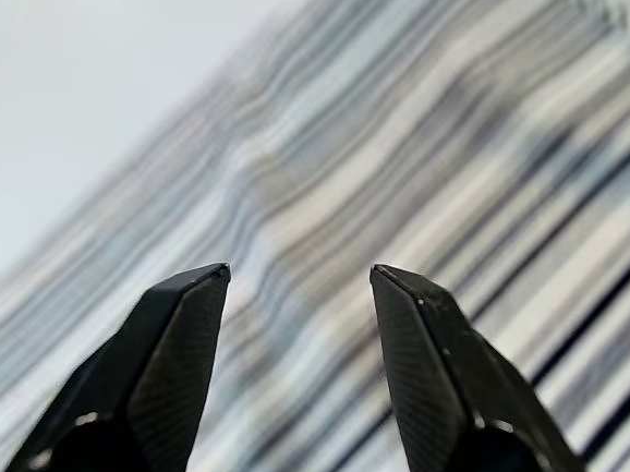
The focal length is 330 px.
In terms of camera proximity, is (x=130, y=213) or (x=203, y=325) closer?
(x=203, y=325)

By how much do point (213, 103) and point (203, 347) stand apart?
0.612ft

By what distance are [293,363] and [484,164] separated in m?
0.127

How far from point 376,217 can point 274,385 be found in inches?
3.59

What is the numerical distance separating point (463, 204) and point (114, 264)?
0.194m

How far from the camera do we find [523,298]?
0.132 meters

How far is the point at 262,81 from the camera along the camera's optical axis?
0.220 metres

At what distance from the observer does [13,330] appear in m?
0.190

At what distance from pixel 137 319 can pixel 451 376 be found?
0.060 meters

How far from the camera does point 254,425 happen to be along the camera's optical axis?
0.134m

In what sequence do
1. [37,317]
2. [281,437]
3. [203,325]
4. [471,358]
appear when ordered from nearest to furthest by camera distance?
[471,358], [203,325], [281,437], [37,317]

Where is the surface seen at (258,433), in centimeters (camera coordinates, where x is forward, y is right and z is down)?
(13.3, -2.4, 8.3)

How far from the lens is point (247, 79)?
223 mm

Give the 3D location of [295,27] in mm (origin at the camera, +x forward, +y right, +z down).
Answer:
(232, -13, -139)

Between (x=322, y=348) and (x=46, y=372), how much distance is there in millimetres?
157

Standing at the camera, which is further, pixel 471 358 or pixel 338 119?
pixel 338 119

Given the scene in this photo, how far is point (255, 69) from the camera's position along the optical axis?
22.5 centimetres

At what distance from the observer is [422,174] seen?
165 mm

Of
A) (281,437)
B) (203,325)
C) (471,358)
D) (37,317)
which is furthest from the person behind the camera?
(37,317)

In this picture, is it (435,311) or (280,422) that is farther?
(280,422)

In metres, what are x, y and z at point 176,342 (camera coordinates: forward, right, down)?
(0.064, -0.028, 0.021)

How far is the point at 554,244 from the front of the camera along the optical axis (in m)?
0.137

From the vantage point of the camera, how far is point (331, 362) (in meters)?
0.138
